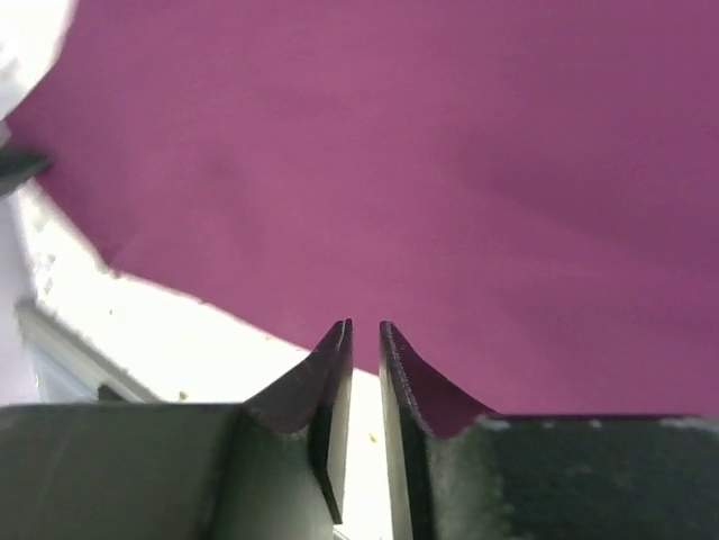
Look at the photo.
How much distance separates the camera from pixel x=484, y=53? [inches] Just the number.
8.1
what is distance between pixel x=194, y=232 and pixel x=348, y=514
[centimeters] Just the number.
28.7
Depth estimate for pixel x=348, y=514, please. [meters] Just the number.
0.403
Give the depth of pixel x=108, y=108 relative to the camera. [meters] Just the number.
0.366
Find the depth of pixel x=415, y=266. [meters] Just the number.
0.269
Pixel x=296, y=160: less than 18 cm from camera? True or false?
false
